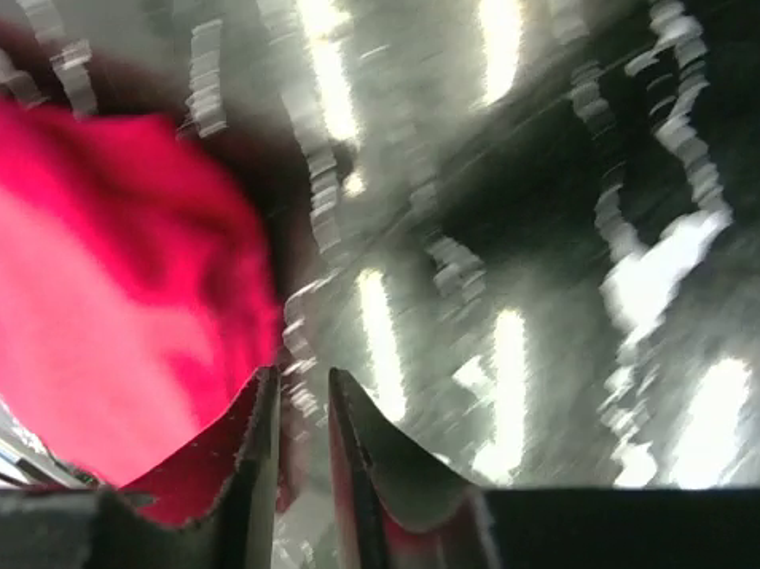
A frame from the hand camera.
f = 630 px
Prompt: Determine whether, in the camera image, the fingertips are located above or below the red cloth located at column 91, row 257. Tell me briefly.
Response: The fingertips appear below the red cloth located at column 91, row 257 in the camera image.

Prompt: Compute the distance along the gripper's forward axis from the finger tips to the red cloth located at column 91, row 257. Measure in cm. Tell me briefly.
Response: 2.4 cm ahead.

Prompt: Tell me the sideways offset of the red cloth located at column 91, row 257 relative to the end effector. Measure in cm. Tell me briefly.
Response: 5.1 cm to the left or so.

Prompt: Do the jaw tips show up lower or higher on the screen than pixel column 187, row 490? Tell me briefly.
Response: The jaw tips are higher in the picture.

